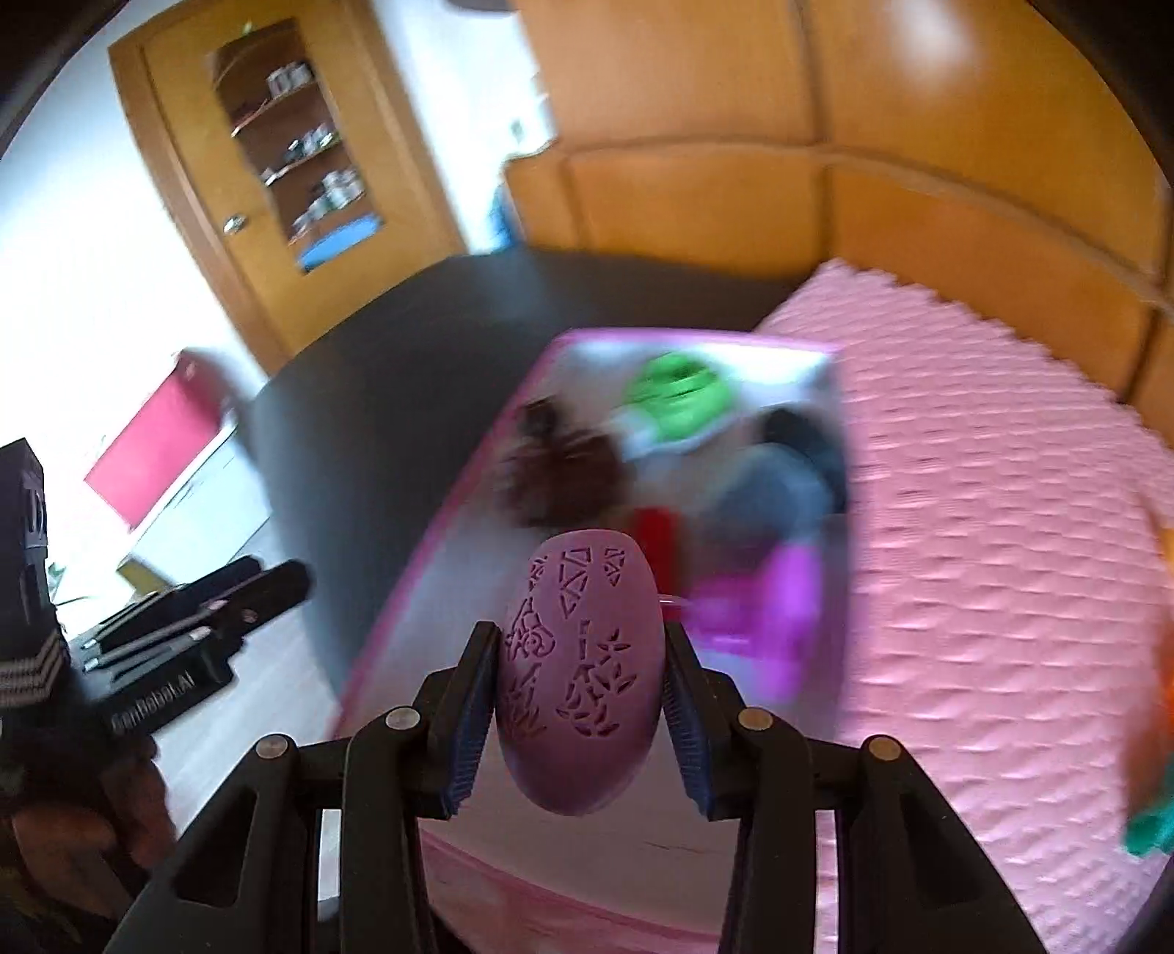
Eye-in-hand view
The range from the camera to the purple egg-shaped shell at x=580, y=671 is 9.4 centimetres.
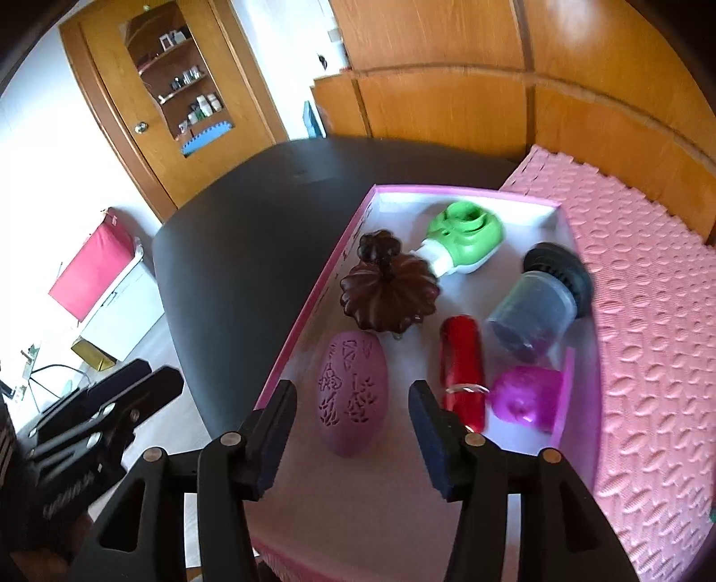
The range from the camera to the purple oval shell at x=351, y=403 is 13.8 centimetres.
